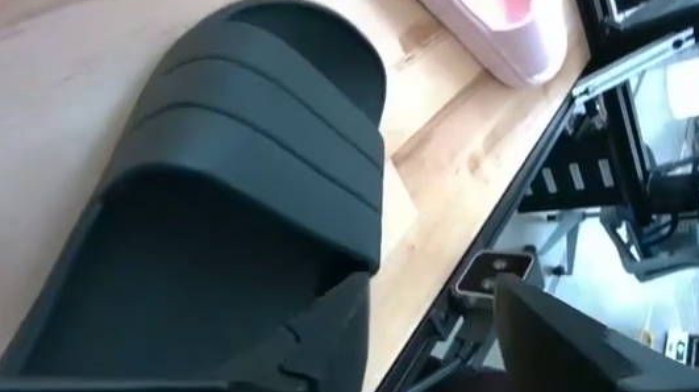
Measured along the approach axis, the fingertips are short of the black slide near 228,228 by 0.061 meters.
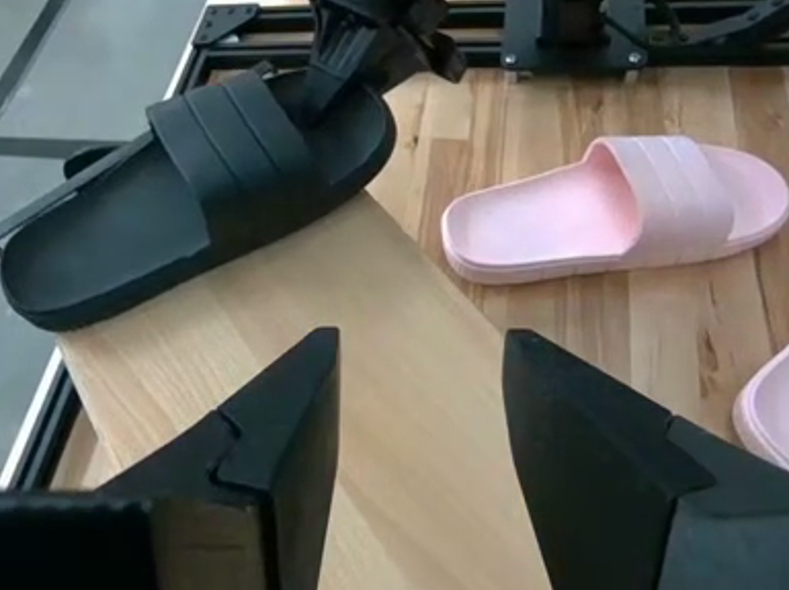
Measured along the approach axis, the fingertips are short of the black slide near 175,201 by 0.265 meters.
